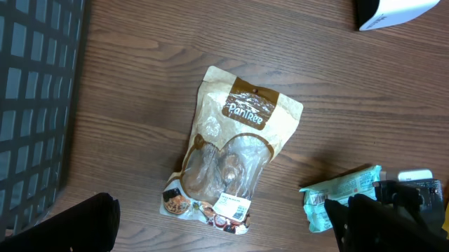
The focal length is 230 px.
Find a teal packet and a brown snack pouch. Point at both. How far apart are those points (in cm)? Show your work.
Teal packet: at (337, 189), depth ~ 34.9 cm
Brown snack pouch: at (247, 115), depth ~ 33.3 cm
Gap in the image plane ~ 18.1 cm
Depth gap = 34.9 - 33.3 = 1.6 cm
Total distance = sqrt(gap in the image plane**2 + depth gap**2) = sqrt(18.1**2 + 1.6**2) = 18.2 cm
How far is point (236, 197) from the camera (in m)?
0.33
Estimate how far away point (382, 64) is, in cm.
36.1
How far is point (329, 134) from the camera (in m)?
0.37
